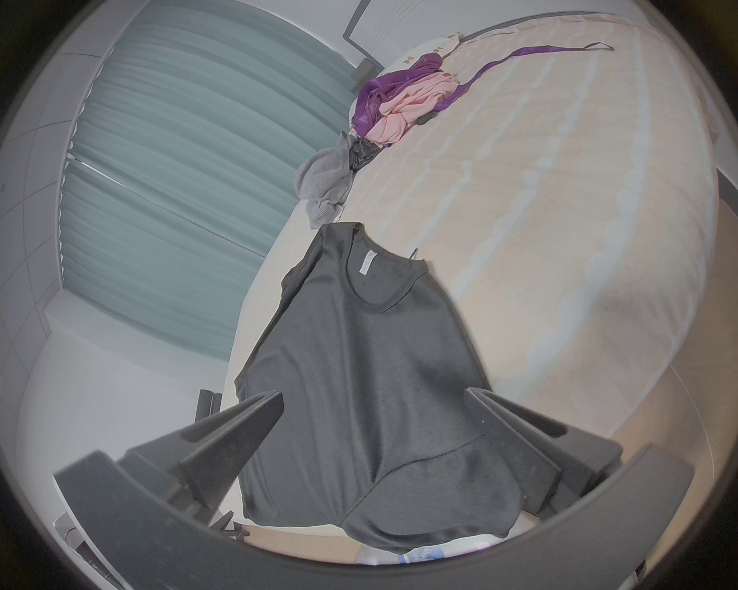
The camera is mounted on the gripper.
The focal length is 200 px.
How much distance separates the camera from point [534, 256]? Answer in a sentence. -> It's roughly 107 millimeters from the lens.
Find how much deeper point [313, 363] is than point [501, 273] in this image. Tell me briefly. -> Estimated 134 millimeters.
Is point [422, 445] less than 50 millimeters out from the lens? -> no
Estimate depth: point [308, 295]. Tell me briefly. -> Estimated at 358 millimeters.
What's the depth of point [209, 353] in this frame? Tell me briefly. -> 2052 millimeters, roughly.
